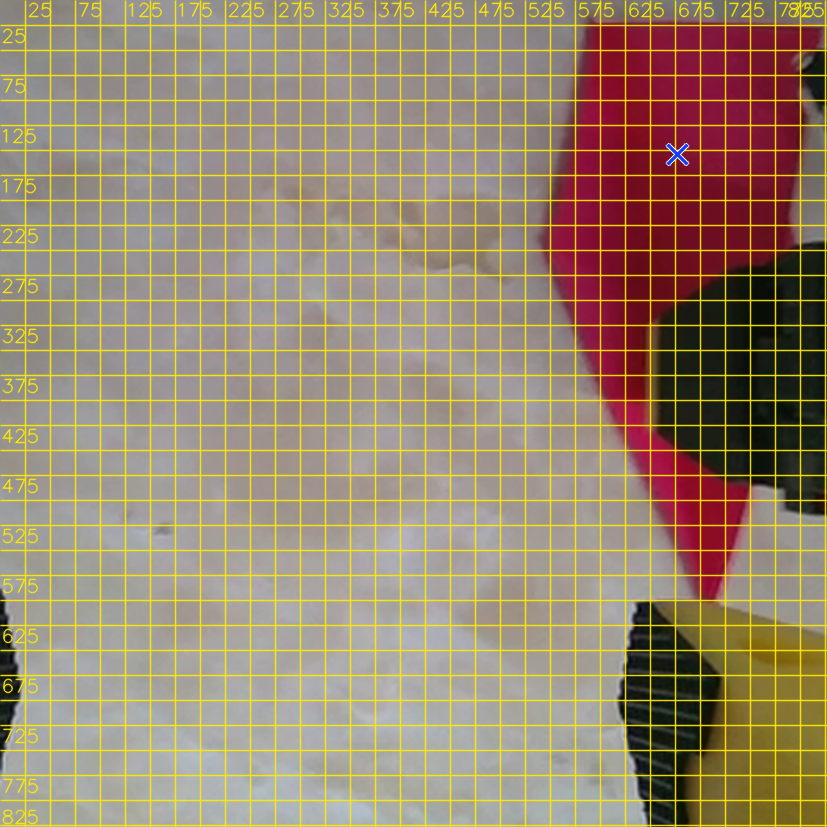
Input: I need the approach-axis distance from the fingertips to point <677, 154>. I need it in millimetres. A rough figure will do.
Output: 272 mm
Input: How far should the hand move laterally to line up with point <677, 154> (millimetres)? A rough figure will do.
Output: Right 126 mm
